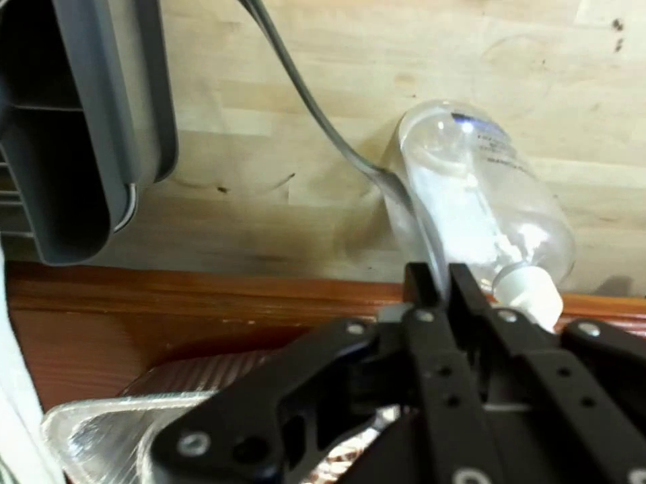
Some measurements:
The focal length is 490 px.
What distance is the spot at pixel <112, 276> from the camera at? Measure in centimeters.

About 36.9 cm.

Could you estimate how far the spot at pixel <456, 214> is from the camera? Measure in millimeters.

About 318 mm.

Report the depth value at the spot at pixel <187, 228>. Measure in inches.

About 19.9 in.

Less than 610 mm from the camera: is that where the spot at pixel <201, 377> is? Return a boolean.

True

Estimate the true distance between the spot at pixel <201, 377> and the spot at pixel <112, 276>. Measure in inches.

About 4.0 in.

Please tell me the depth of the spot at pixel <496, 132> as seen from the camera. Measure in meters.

About 0.376 m.

